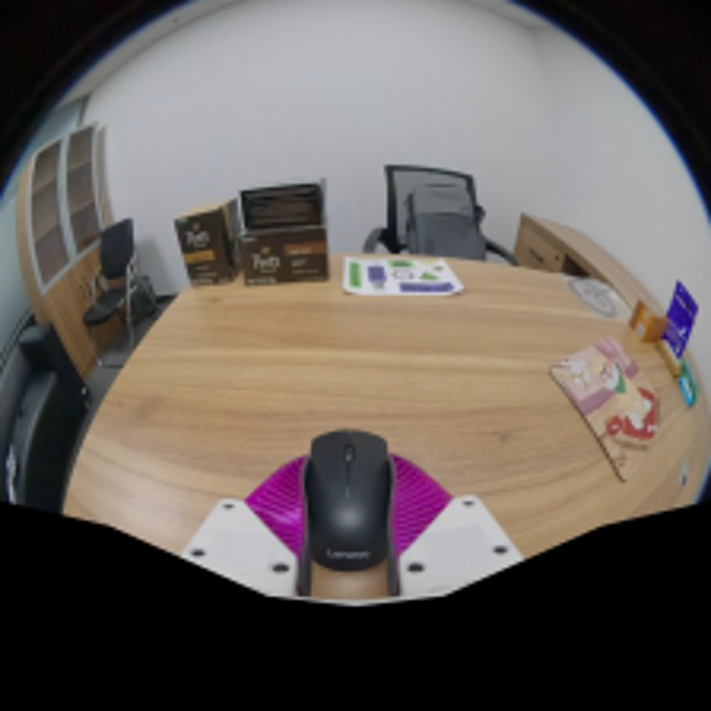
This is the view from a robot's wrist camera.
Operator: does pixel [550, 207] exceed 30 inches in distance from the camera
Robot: Yes.
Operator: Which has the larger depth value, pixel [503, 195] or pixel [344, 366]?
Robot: pixel [503, 195]
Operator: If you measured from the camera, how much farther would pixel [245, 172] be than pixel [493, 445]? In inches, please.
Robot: 40.0
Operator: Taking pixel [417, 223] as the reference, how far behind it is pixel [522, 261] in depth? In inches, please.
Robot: 6.8
